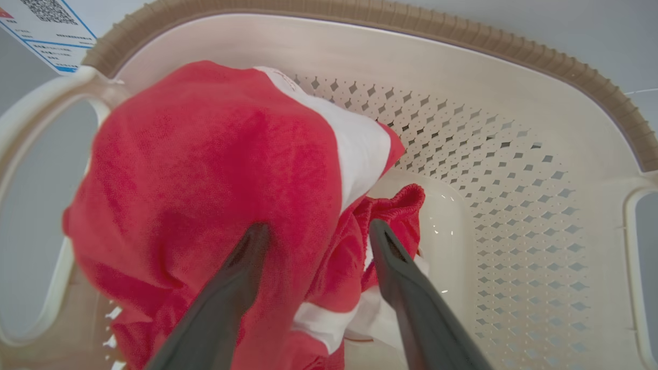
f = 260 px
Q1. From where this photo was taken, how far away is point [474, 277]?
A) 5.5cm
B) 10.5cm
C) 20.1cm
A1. C) 20.1cm

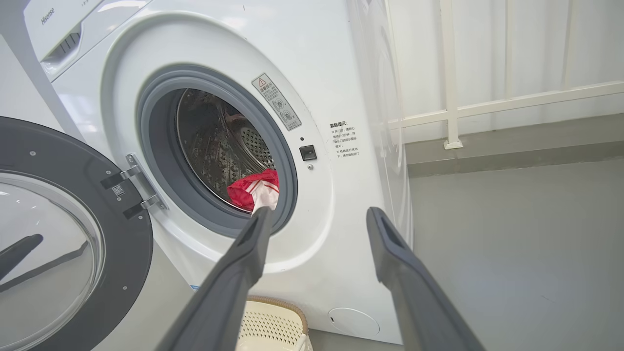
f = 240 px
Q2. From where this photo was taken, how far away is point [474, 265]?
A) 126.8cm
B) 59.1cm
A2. B) 59.1cm

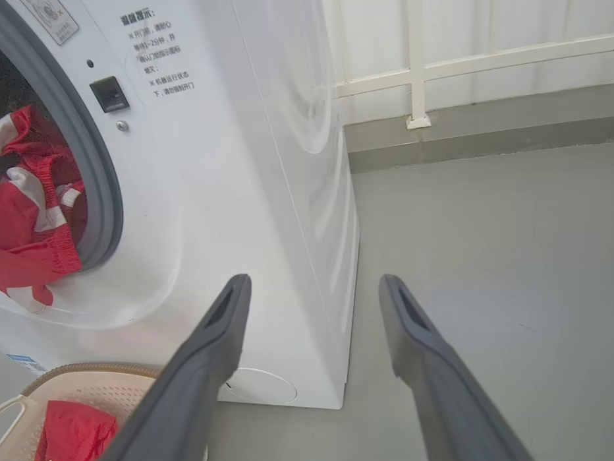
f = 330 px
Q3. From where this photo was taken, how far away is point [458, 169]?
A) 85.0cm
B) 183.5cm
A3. A) 85.0cm

